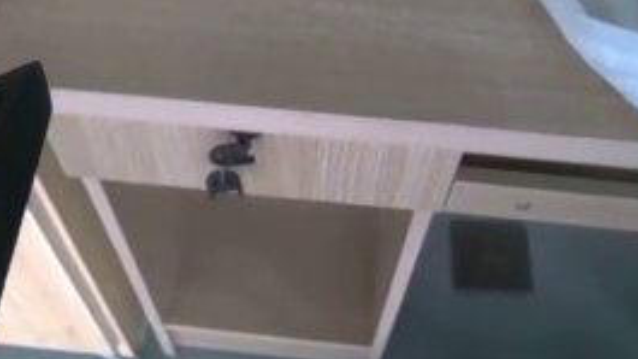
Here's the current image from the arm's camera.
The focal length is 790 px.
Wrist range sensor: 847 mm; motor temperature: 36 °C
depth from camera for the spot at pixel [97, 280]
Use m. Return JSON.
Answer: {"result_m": 0.832}
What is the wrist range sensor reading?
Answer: The wrist range sensor reads 847 mm.
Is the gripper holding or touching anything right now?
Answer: Nothing that can be seen
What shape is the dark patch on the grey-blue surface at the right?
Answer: Roughly square
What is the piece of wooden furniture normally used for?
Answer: Working at and storing things
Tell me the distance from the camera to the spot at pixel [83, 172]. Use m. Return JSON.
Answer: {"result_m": 0.578}
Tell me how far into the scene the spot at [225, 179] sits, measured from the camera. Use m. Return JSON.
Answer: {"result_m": 0.513}
